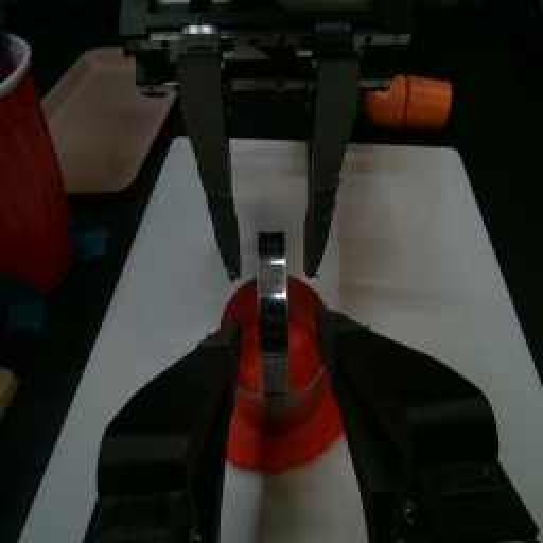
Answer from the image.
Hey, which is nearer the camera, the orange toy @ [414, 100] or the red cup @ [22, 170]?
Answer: The red cup
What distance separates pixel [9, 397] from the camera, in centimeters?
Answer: 19.2 centimeters
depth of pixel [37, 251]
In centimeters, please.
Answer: 20.9 centimeters
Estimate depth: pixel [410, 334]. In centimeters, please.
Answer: 20.2 centimeters
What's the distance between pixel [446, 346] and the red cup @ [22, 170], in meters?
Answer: 0.256 meters
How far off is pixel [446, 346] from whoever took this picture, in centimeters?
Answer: 19.7 centimeters
